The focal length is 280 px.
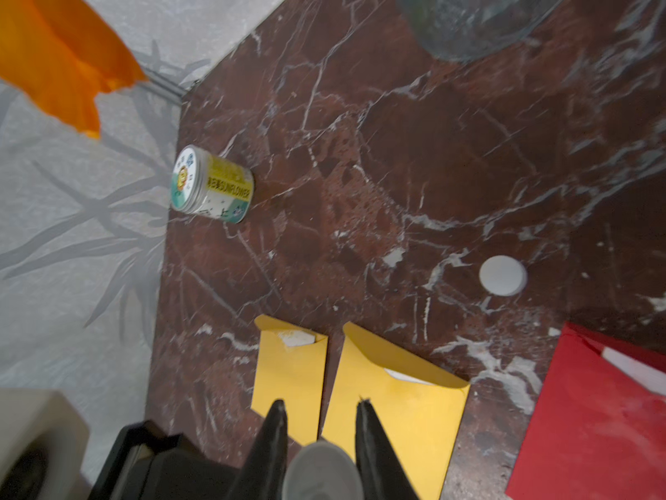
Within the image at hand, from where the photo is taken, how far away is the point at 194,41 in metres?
0.542

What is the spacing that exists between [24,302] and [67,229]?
0.135 meters

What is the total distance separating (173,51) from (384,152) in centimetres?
55.8

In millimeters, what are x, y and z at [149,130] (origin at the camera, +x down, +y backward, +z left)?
(-258, -633, 428)

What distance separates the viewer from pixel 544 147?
0.648ft

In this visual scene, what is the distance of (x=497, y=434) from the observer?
0.192 metres

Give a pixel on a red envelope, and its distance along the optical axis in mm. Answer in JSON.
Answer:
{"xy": [620, 416], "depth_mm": 156}

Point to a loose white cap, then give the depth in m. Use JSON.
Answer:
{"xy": [503, 274], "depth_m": 0.183}

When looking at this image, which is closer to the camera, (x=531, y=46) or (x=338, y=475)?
(x=338, y=475)

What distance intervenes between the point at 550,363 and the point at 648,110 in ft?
0.482

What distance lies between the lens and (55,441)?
68mm

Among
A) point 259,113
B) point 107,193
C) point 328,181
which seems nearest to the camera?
point 328,181

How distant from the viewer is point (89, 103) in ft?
0.190

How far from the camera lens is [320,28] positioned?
1.183 ft

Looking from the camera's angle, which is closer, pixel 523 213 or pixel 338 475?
pixel 338 475

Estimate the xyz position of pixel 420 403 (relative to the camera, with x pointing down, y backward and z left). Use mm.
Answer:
(112, -223, -67)

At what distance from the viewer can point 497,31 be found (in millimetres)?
210

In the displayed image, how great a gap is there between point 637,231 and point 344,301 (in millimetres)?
207

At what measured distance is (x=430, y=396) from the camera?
21.9cm
